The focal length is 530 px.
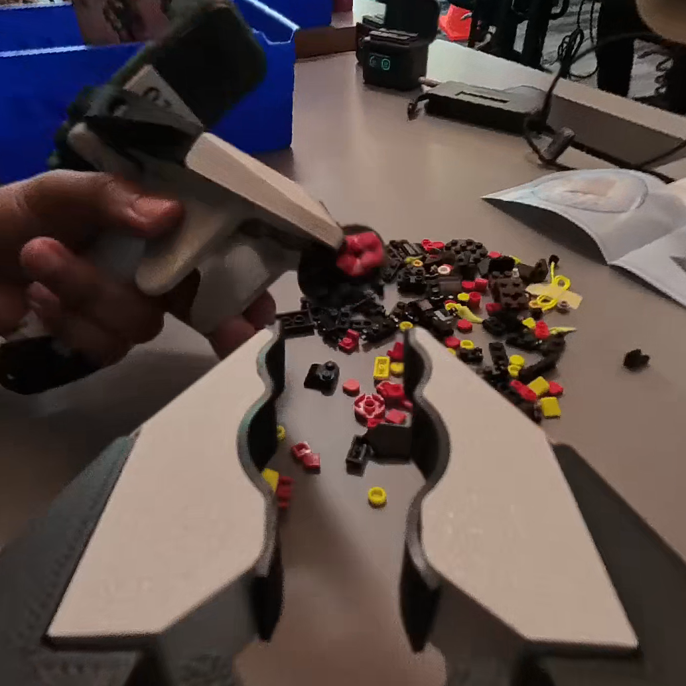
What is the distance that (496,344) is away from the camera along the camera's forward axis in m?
0.308

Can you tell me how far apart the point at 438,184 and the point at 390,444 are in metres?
0.312

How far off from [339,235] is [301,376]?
0.134 metres

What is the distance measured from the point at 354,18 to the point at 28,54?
0.641m

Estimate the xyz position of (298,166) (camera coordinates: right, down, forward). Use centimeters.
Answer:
(-4.2, -16.4, 51.6)

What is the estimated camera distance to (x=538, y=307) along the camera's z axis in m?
0.334

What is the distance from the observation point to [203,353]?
311 mm

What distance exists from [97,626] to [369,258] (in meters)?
0.131

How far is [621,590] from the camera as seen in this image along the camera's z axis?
66 millimetres

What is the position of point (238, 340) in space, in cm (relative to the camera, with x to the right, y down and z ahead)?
(-4.2, 0.0, 21.6)

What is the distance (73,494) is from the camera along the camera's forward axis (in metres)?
0.081

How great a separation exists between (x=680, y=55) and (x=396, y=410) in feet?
6.879

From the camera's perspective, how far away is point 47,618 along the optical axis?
0.206 feet

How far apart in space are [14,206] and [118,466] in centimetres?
18.7

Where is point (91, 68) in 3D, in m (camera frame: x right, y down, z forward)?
(-0.198, -0.215, 0.440)

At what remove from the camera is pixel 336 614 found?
19.4cm

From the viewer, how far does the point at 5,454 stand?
253 mm

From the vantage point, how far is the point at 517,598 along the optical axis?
0.065m
